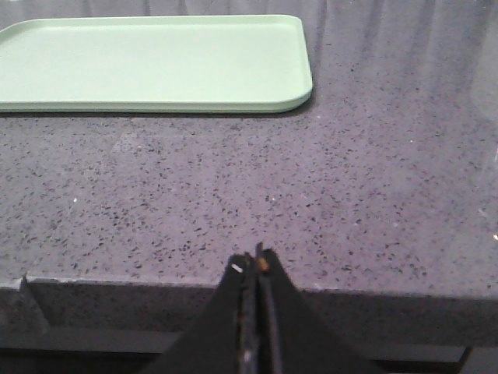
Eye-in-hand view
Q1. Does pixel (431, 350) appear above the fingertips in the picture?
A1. No

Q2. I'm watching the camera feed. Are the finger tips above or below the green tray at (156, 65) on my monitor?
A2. Below

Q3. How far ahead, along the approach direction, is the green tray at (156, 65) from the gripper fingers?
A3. About 31.0 cm

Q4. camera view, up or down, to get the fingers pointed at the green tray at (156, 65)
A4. Up

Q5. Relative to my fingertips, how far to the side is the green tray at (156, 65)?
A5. 9.7 cm to the left

